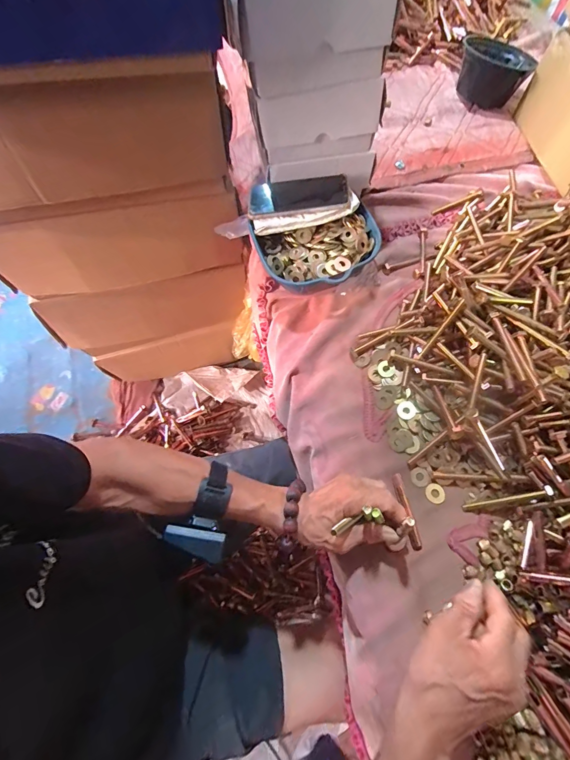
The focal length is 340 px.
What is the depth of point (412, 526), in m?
0.43
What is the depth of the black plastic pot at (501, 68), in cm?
77.7
